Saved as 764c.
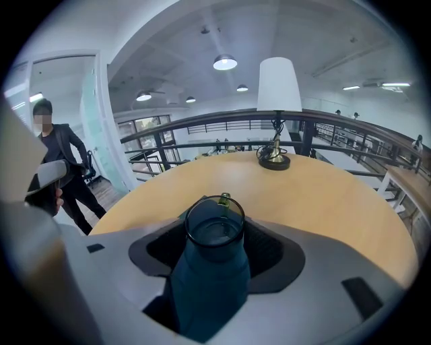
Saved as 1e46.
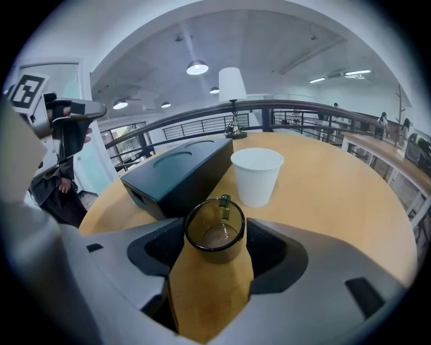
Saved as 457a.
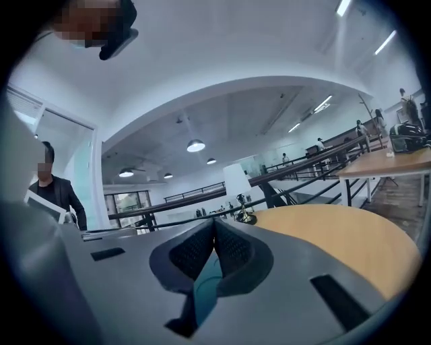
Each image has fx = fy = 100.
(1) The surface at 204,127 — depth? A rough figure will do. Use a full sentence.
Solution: The distance from the camera to the surface at 204,127 is 3.87m.
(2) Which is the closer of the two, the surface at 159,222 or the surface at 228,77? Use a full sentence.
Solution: Between the surface at 159,222 and the surface at 228,77, the one closer to the camera is the surface at 228,77.
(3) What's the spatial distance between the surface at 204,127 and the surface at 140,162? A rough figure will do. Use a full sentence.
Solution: The Euclidean distance from the surface at 204,127 to the surface at 140,162 measures 3.43m.
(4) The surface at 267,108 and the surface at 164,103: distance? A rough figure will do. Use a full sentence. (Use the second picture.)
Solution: Taking depth into account, the surface at 267,108 and the surface at 164,103 are 5.78m apart.
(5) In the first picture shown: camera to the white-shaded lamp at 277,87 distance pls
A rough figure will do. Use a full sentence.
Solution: The z-distance from the camera to the white-shaded lamp at 277,87 is 0.23m.
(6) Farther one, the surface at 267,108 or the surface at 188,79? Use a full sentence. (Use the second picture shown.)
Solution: In terms of distance to the camera, between the surface at 267,108 and the surface at 188,79 the larger belongs to the surface at 188,79.
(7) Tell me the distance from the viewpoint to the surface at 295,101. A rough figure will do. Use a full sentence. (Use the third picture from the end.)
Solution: The surface at 295,101 appears at a camera distance of 0.22m.
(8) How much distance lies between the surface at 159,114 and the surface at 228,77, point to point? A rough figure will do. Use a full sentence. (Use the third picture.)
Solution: The real-world distance between the surface at 159,114 and the surface at 228,77 is approximately 0.99m.
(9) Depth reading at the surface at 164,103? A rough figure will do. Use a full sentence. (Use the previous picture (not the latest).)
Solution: Seen from the camera, the surface at 164,103 lies at a depth of 4.51m.
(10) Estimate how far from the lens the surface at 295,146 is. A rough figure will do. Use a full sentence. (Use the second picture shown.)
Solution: Along the camera's viewing axis, the surface at 295,146 is 0.34m out.
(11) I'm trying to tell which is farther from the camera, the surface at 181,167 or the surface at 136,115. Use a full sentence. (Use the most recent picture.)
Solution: Ranking the surface at 181,167 and the surface at 136,115 by depth, the farther comes out as the surface at 181,167.
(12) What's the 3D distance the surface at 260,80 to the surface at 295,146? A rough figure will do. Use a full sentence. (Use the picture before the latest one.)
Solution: Taking depth into account, the surface at 260,80 and the surface at 295,146 are 5.62m apart.
